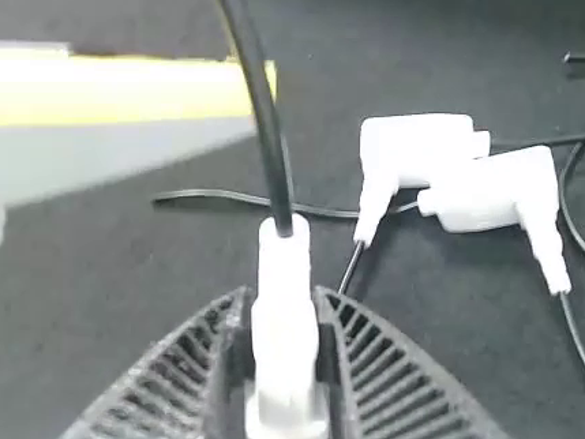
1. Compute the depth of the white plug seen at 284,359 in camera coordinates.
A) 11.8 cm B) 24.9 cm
A) 11.8 cm
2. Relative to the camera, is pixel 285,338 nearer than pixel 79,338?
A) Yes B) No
A) Yes
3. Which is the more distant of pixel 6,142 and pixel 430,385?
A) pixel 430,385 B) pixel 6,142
B) pixel 6,142
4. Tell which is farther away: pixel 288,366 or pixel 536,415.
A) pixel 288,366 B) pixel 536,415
B) pixel 536,415
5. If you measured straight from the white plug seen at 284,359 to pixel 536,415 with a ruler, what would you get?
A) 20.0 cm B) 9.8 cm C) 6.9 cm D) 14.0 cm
D) 14.0 cm
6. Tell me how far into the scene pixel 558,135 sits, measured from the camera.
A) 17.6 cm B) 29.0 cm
B) 29.0 cm
